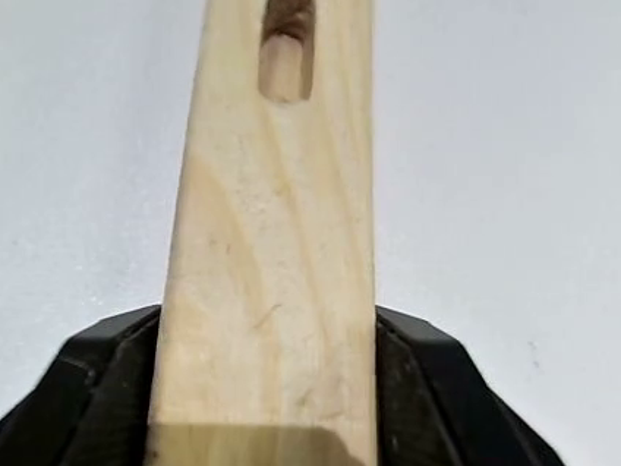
the leg at (277, 243) depth from viewpoint = 8.6cm
point (123, 321) depth from viewpoint = 7.7cm
point (339, 447) depth from viewpoint = 7.1cm
point (268, 12) depth from viewpoint = 11.1cm
point (186, 274) depth from viewpoint = 8.0cm
point (466, 290) depth from viewpoint = 11.4cm
camera-nearest of point (183, 317) and point (28, 217) = point (183, 317)
the leg at (277, 243) ↔ point (186, 274) distance = 1.8cm
